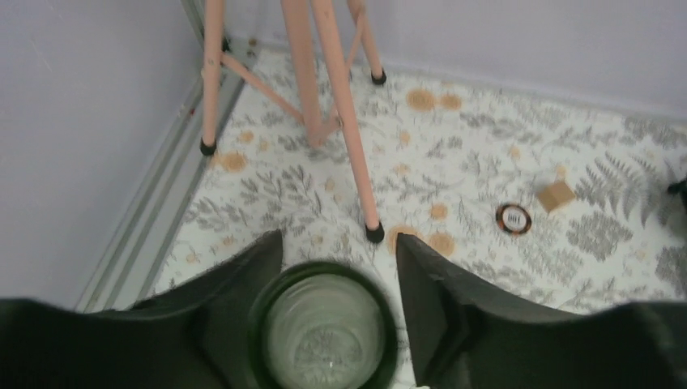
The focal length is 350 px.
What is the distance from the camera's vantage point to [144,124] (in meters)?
0.433

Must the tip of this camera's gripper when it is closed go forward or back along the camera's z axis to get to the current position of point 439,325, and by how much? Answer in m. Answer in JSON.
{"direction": "back", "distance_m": 0.061}

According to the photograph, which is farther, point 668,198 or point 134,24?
point 668,198

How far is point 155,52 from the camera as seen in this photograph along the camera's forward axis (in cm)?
42.2

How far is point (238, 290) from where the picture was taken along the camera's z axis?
0.285ft

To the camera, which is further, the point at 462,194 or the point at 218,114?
the point at 218,114

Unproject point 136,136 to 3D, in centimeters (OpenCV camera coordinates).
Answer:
(-25.7, -7.6, 42.5)

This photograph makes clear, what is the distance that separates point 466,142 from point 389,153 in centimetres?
10.1

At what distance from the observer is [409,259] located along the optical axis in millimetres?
126

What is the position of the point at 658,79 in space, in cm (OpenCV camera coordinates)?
(38.8, -14.7, 42.7)

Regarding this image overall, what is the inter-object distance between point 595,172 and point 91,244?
0.603 meters

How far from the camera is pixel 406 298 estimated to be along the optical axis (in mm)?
132

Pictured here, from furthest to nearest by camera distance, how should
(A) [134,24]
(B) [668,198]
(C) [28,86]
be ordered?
(B) [668,198], (A) [134,24], (C) [28,86]

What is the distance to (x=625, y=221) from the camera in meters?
0.396

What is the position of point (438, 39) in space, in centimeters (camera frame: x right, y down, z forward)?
(12.1, -20.6, 44.9)

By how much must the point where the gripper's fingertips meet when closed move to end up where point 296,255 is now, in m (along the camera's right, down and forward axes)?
(-0.050, 0.043, 0.224)

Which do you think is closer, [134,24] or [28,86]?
[28,86]

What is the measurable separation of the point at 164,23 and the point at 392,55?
296 mm

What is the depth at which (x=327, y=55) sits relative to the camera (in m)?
0.234

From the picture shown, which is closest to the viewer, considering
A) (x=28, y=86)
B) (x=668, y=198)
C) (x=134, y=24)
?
(x=28, y=86)

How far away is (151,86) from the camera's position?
1.408 feet

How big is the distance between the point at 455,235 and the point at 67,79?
0.415m

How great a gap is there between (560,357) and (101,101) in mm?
445

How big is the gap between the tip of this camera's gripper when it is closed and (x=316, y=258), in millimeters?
231

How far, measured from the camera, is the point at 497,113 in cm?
46.1

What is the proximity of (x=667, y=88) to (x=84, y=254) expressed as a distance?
2.399 feet

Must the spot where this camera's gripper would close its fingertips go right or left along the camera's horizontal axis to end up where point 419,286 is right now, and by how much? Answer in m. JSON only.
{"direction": "right", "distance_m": 0.026}
